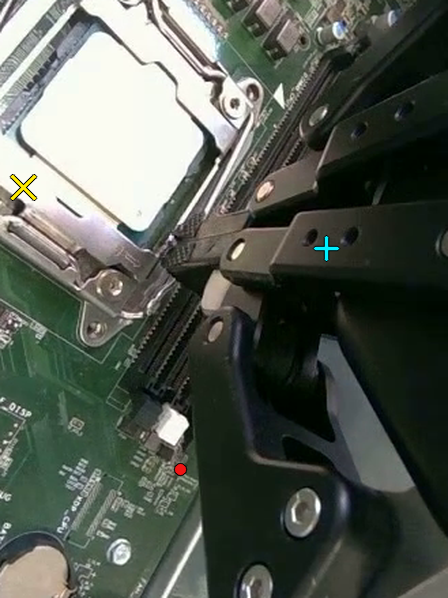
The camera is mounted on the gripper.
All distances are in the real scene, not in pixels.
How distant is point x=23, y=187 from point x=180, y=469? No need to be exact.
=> It comes to 100 mm.
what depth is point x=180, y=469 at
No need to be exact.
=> Roughly 177 mm.
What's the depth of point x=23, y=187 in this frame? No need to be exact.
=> Point x=23, y=187 sits about 135 mm away.
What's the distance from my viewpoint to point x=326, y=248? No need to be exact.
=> Looks like 86 mm.
